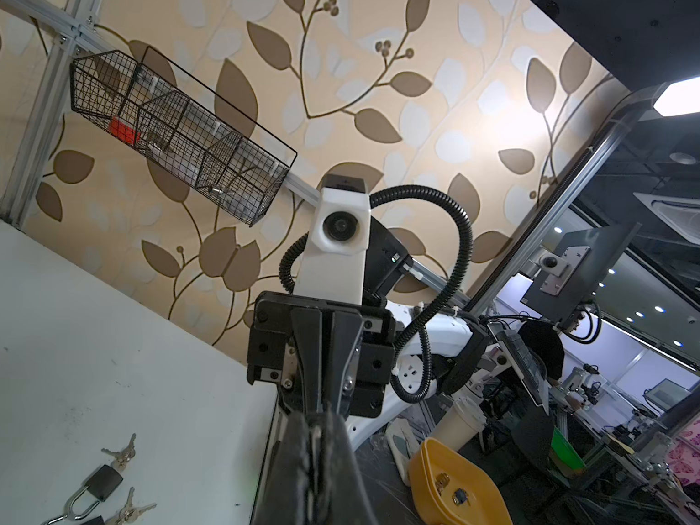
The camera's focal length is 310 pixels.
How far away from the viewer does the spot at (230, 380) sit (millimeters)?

The camera is 647 millimeters from the spot at (230, 380).

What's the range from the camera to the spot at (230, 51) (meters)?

I'd say 0.599 meters.

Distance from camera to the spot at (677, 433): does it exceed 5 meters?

no

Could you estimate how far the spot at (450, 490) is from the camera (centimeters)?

The camera is 78.9 centimeters from the spot at (450, 490).

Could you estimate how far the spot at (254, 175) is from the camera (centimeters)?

64.3 centimeters from the camera.

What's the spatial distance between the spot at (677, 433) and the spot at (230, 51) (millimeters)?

Around 3599 millimeters.

